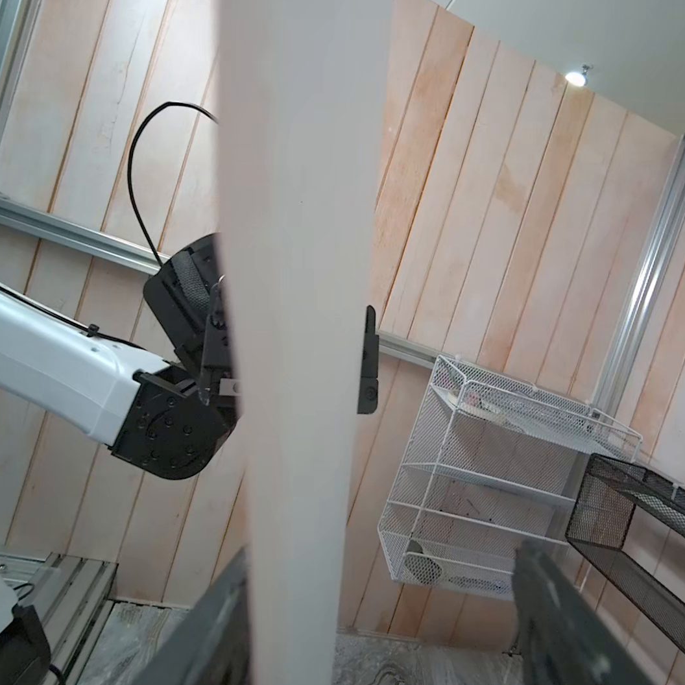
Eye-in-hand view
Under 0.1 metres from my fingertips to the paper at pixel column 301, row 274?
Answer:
Yes.
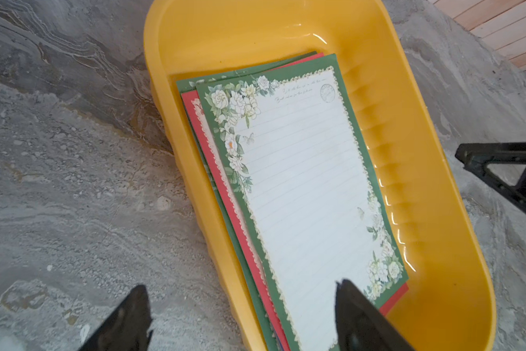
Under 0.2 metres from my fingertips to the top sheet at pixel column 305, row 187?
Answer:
Yes.
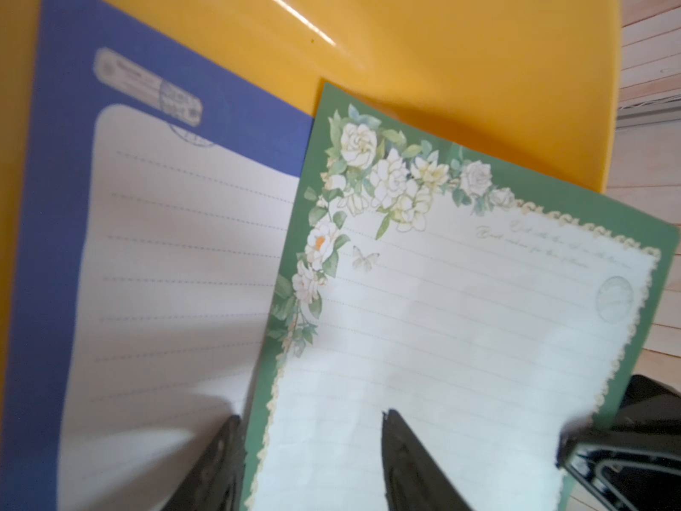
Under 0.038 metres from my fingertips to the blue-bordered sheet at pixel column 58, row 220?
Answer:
No.
